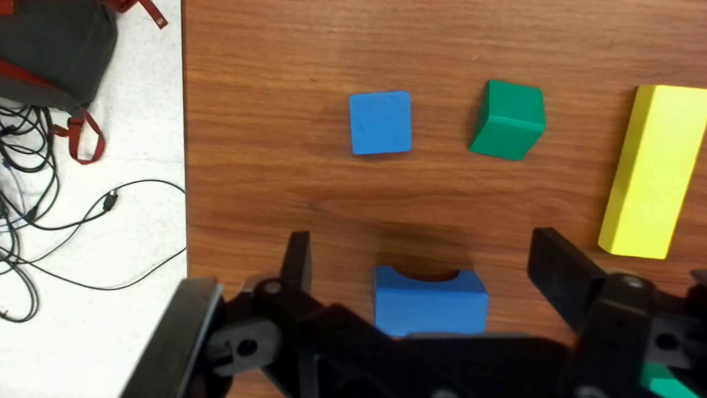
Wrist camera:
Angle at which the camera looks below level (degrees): 74
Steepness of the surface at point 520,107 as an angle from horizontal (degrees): 45
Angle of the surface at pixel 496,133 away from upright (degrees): 44
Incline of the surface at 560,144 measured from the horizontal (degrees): 0
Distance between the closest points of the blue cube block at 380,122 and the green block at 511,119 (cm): 4
